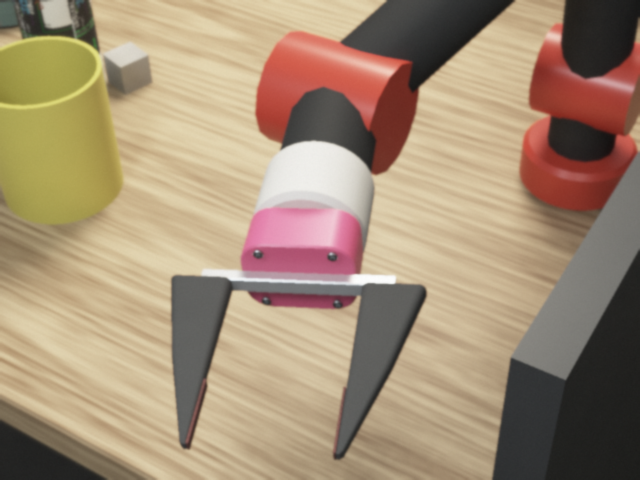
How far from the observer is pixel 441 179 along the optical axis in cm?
79.9

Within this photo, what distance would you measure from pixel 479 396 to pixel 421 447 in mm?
54

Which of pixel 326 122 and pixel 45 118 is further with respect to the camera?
pixel 45 118

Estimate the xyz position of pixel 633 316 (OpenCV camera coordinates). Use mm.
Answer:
(137, 33, 455)

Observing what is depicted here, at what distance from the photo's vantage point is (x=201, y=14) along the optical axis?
0.99 m

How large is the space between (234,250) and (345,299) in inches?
10.69

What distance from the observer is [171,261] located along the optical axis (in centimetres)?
73.8

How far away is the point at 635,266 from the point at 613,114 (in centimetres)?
32.6

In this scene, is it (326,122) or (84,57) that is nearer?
(326,122)

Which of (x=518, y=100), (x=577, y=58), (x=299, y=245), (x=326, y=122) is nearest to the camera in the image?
(x=299, y=245)

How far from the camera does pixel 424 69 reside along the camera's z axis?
569mm

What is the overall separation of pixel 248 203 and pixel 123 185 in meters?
0.10

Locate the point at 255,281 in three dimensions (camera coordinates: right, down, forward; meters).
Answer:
(-0.029, 0.019, 0.476)

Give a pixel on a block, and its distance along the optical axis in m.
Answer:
(127, 68), 0.878 m

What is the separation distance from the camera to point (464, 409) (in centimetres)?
63.5

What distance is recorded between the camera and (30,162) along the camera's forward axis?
73.1 centimetres

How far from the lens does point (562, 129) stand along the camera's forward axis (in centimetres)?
74.6

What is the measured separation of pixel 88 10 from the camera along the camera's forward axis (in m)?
0.83
